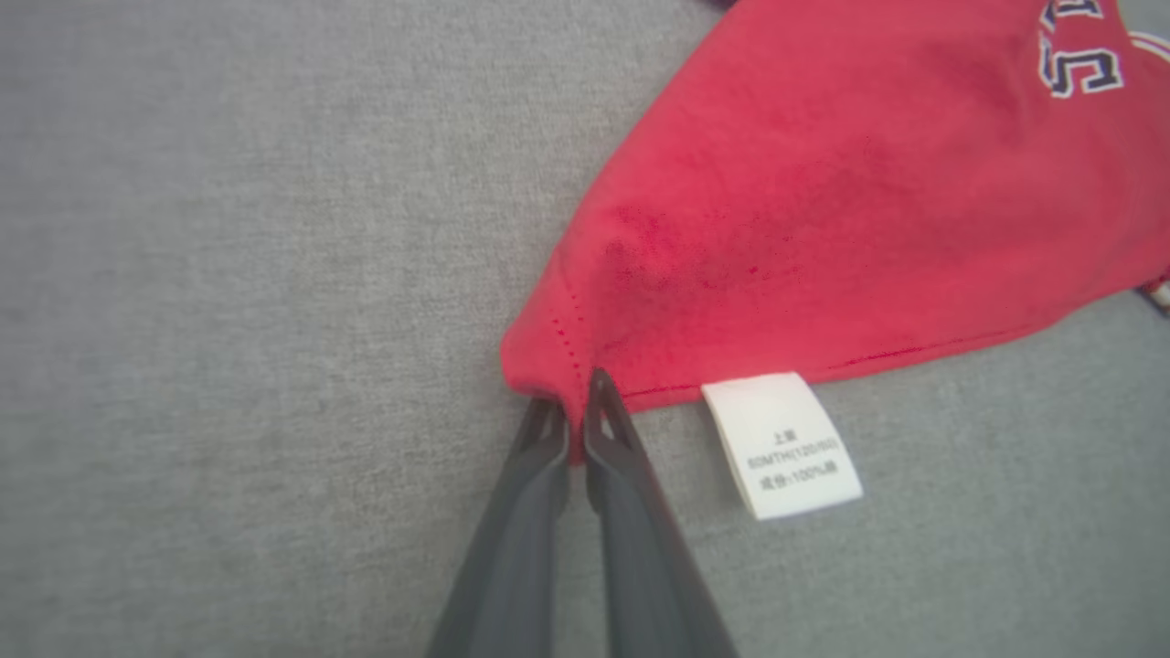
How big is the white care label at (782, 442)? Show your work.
Physical span: about 3.1 cm
Edges: (758, 377), (808, 510)
Span in the image = sqrt((808 - 758)^2 + (510 - 377)^2) = 142 px
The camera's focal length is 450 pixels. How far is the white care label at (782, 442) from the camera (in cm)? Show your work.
Distance = focal length * physical span / span in the image = 450 * 3.1 / 142 = 9.8 cm
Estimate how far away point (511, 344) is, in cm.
9.3
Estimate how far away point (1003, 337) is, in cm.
13.5
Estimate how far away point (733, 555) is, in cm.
10.4
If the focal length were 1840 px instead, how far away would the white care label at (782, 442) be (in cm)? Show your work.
Distance = focal length * physical span / span in the image = 1840 * 3.1 / 142 = 40.2 cm
